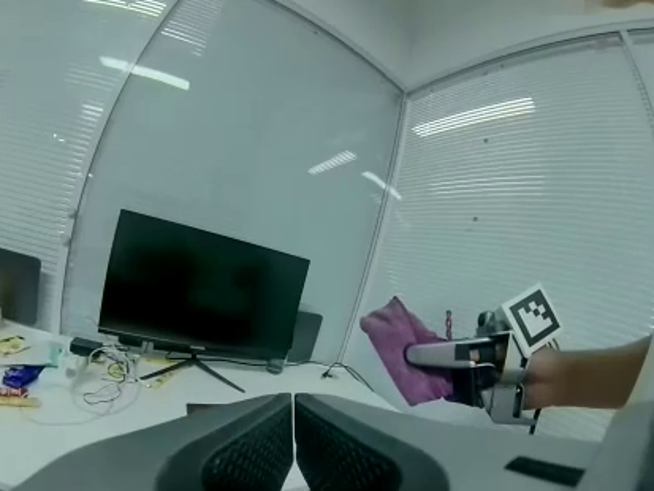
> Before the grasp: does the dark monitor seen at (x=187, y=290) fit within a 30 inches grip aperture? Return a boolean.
True
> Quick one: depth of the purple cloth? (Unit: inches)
11.4 inches
